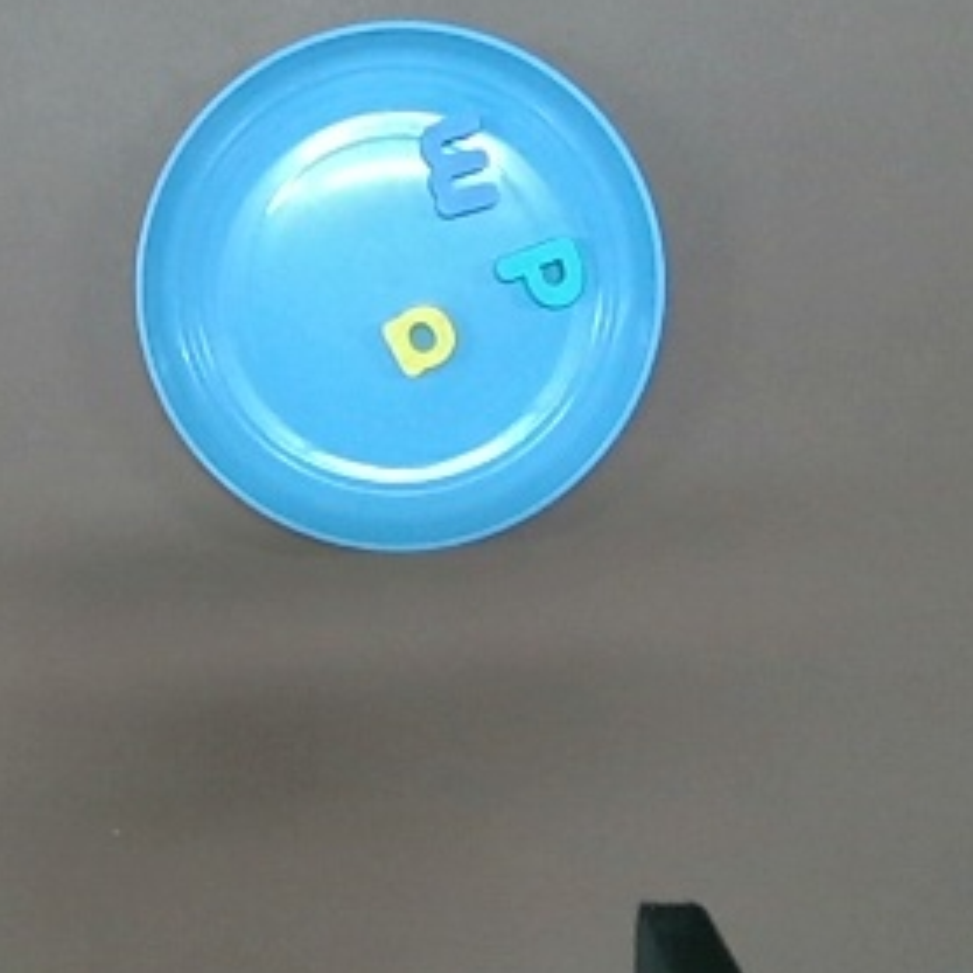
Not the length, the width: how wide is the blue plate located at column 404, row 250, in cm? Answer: around 19.6 cm
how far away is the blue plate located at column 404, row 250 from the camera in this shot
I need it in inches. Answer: around 20.6 in
